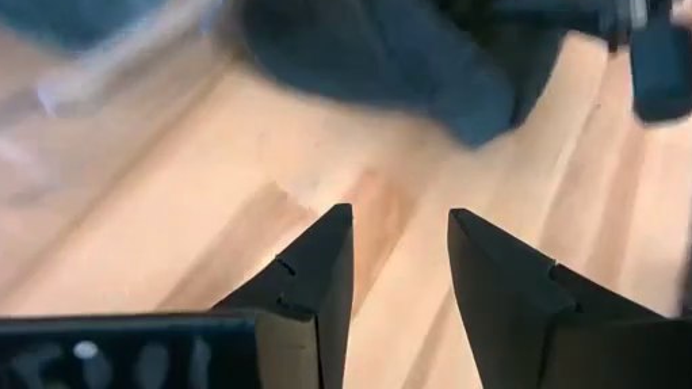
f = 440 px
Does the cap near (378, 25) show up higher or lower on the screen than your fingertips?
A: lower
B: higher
B
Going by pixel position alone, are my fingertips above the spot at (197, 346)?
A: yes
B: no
A
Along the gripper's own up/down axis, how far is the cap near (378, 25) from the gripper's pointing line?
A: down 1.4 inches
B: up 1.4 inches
B
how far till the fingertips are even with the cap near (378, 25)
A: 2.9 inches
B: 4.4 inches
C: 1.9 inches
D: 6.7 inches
D
